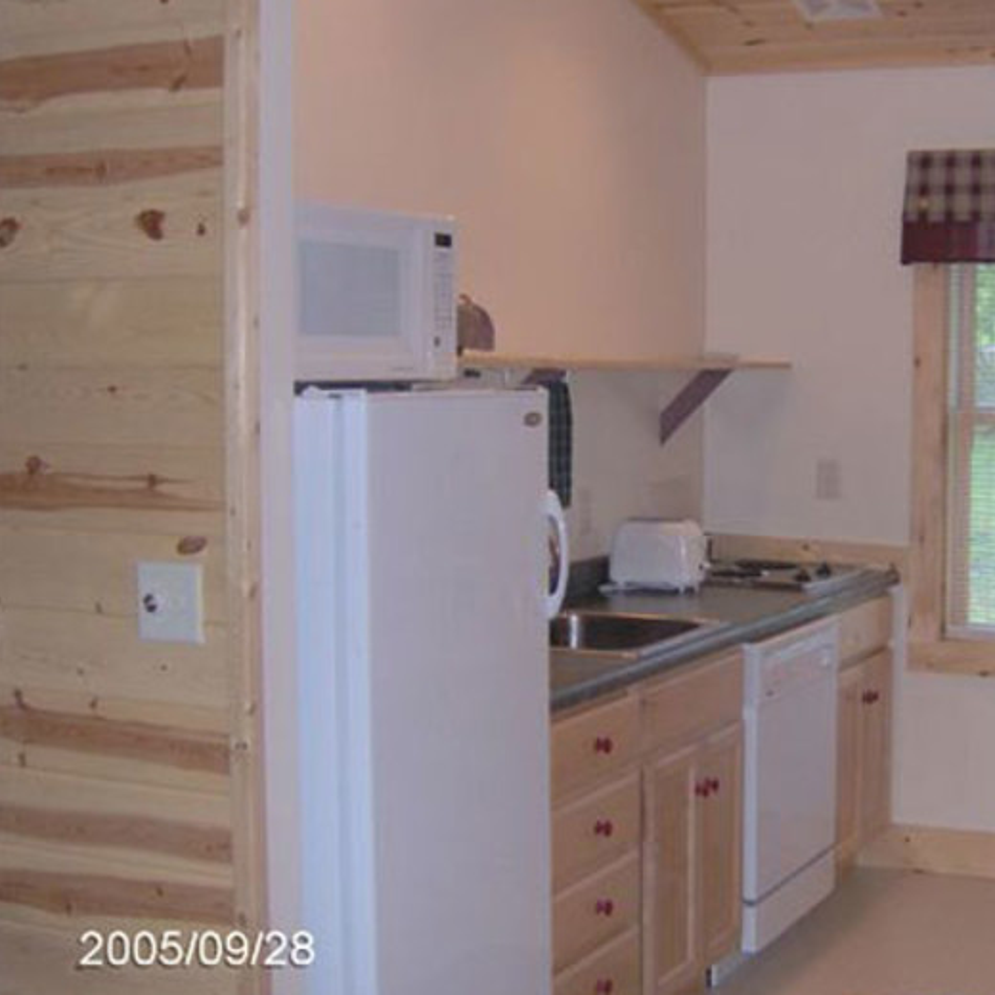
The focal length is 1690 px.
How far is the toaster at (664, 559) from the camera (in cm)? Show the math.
Edge pixels: (609, 555), (708, 555)
Actual span ≈ 27.4 cm
Span in the image = 708 - 609 = 99 px
Depth = focal length · actual span / span in the image = 1690 · 27.4 / 99 = 467.7 cm
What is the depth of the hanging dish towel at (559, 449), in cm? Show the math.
Edge pixels: (560, 375), (563, 506)
Actual span ≈ 33.9 cm
Span in the image = √((563 - 560)² + (506 - 375)²) = 131 px
Depth = focal length · actual span / span in the image = 1690 · 33.9 / 131 = 437.3 cm
